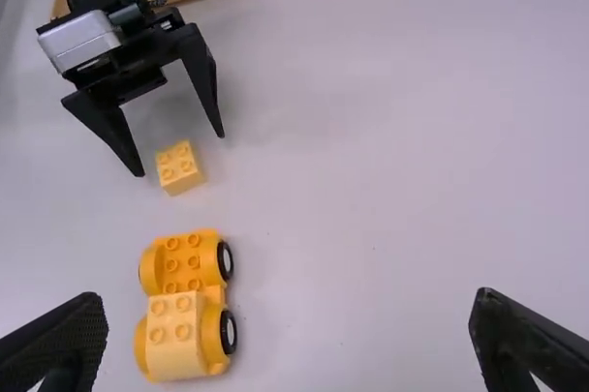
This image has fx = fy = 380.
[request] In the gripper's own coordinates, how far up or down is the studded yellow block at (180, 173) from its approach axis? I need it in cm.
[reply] Move the gripper 6cm down.
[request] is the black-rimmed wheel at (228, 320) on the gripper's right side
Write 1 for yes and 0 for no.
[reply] 0
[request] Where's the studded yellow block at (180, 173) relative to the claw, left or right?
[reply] Left!
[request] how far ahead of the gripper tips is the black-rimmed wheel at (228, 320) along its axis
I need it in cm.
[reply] 11cm in the pointing direction.
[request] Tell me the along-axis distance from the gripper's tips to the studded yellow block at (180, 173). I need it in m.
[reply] Around 0.20m to go.
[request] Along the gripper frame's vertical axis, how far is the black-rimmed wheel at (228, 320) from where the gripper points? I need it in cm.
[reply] Go 12cm down.
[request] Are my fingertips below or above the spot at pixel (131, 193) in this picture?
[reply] In the picture, the fingertips are below the spot at pixel (131, 193).
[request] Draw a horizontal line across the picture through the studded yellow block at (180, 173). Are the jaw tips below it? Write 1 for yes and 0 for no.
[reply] 1.
